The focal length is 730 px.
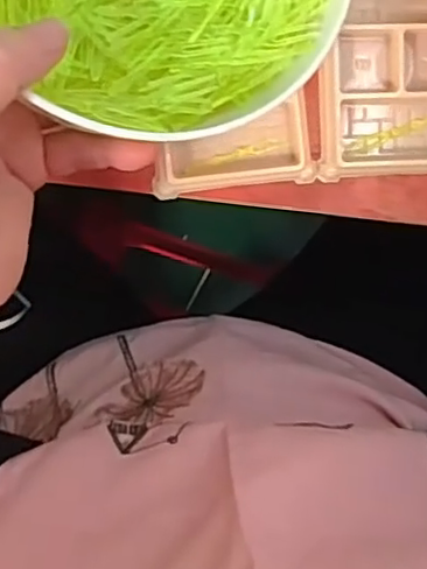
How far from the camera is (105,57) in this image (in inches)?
10.84

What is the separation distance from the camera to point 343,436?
0.344 meters

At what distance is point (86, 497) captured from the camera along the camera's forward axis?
0.298 meters

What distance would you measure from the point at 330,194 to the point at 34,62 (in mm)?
183

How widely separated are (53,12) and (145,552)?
7.90 inches

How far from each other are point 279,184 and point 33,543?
19.3 centimetres

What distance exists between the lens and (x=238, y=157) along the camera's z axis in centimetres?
36.5

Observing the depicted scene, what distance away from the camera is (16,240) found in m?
0.291

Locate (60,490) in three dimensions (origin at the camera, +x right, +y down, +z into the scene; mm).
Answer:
(-59, 78, 301)

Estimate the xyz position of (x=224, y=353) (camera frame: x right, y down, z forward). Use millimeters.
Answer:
(7, 35, 401)

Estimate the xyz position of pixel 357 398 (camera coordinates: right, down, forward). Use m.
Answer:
(0.079, 0.060, 0.408)

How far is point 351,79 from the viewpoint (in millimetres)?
359

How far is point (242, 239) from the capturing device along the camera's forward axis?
41.64 inches

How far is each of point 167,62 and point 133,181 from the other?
0.086 m

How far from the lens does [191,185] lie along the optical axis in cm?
35.6

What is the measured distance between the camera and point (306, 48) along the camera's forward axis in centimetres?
28.2
